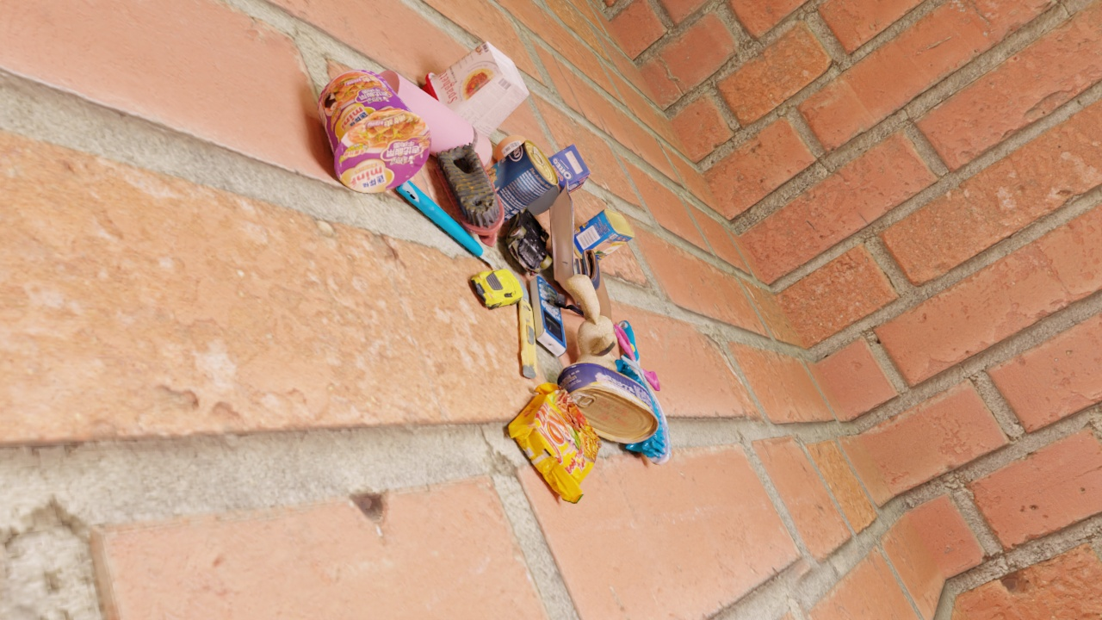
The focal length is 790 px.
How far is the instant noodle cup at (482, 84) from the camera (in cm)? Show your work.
Edge pixels: (427, 73), (491, 134)
Real span parallel to the image plane ~ 13.3 cm
Span in the image = sqrt((491 - 427)**2 + (134 - 73)**2) = 88 px
Depth = focal length * real span / span in the image = 790 * 13.3 / 88 = 119.4 cm
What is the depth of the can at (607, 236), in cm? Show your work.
Edge pixels: (577, 252), (625, 219)
Real span parallel to the image plane ~ 10.2 cm
Span in the image = sqrt((625 - 577)**2 + (252 - 219)**2) = 58 px
Depth = focal length * real span / span in the image = 790 * 10.2 / 58 = 138.9 cm
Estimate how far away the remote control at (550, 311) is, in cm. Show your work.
Edge pixels: (540, 275), (552, 353)
Real span parallel to the image plane ~ 10.8 cm
Span in the image = sqrt((552 - 540)**2 + (353 - 275)**2) = 79 px
Depth = focal length * real span / span in the image = 790 * 10.8 / 79 = 108.0 cm
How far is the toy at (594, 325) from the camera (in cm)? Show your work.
Edge pixels: (584, 274), (600, 365)
Real span parallel to the image plane ~ 12.5 cm
Span in the image = sqrt((600 - 584)**2 + (365 - 274)**2) = 92 px
Depth = focal length * real span / span in the image = 790 * 12.5 / 92 = 107.3 cm
